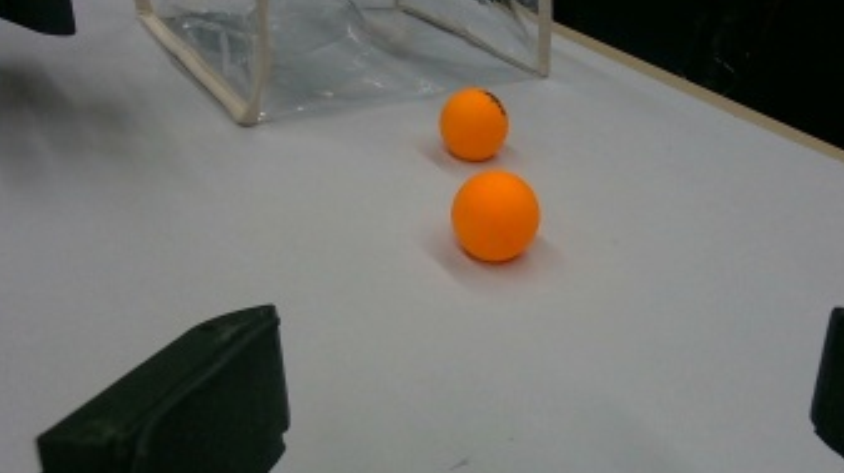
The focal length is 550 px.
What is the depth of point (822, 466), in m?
0.19
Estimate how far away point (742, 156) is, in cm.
38.2
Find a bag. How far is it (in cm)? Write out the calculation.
Pixel: (286, 51)
Edges: (179, 58), (547, 58)
Span in the image = 547 - 179 = 368 px
Actual span ≈ 26.7 cm
Depth = focal length × actual span / span in the image = 550 × 26.7 / 368 = 39.9 cm
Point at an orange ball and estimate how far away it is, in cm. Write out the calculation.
Pixel: (494, 203)
Edges: (495, 171), (495, 261)
Span in the image = 261 - 171 = 90 px
Actual span ≈ 3.9 cm
Depth = focal length × actual span / span in the image = 550 × 3.9 / 90 = 23.8 cm
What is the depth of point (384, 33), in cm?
47.1
